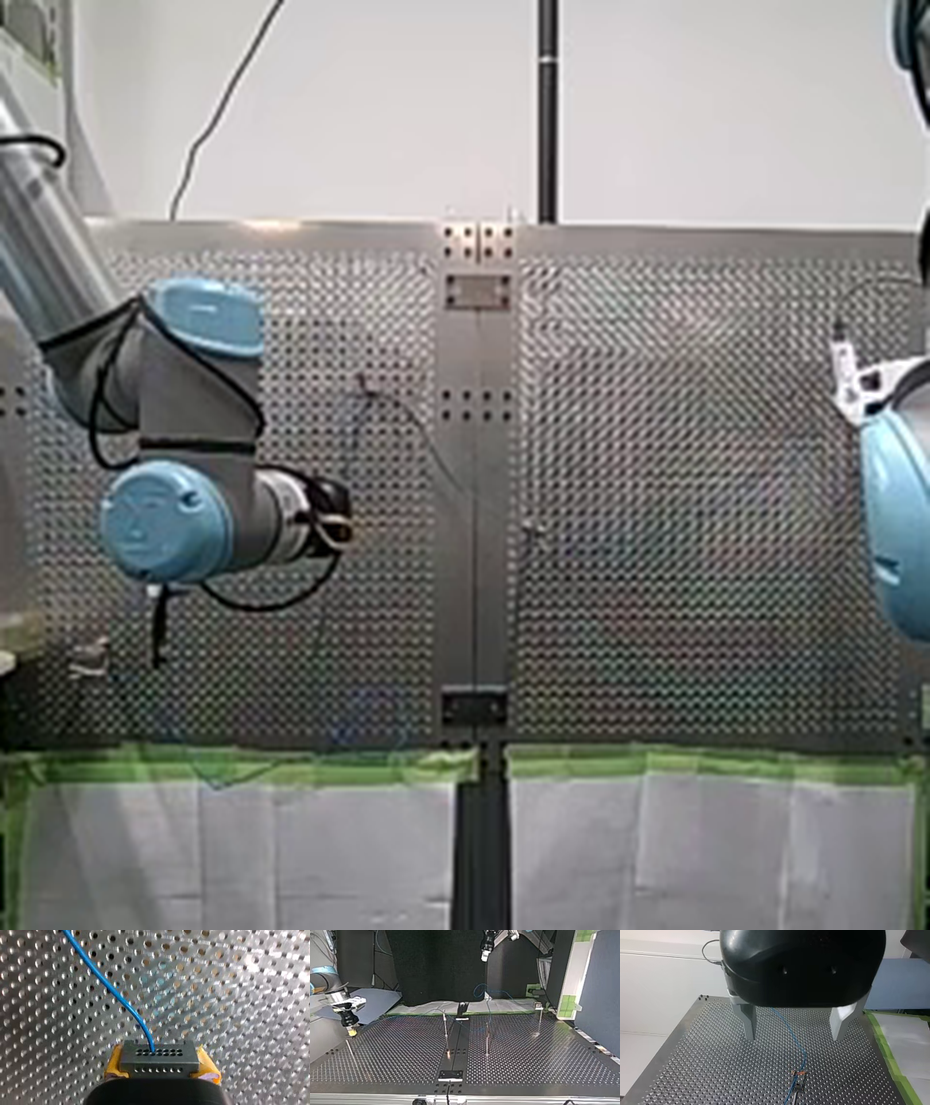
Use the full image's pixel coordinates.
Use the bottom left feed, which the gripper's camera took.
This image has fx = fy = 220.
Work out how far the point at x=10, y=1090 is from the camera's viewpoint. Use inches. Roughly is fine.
12 in
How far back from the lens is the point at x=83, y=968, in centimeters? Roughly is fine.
25 cm
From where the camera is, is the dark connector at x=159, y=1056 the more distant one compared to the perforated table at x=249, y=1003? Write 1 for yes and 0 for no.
0
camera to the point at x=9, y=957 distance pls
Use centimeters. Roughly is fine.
25 cm
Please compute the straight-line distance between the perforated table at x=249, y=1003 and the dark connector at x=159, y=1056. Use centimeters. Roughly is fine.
19 cm
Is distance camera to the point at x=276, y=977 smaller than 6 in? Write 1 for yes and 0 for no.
0
